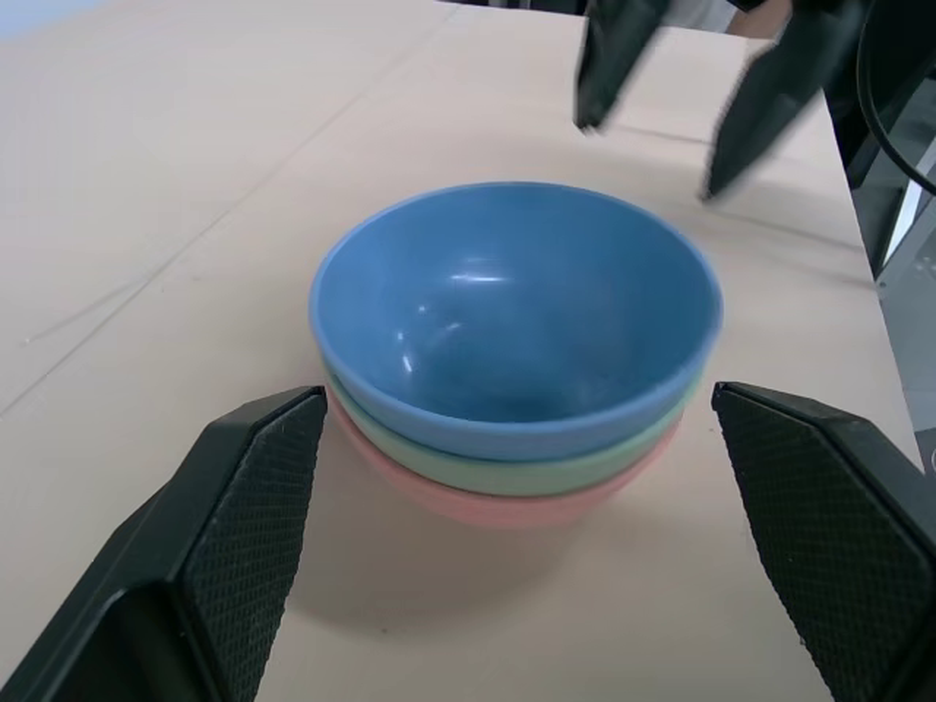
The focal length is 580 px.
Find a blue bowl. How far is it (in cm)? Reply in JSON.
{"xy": [516, 315], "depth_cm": 24.4}
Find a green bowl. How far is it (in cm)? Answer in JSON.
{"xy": [585, 465], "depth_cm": 15.8}
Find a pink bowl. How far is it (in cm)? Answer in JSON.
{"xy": [499, 505], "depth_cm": 16.6}
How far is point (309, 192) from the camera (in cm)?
36.4
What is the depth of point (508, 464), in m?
0.153
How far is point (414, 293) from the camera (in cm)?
23.5
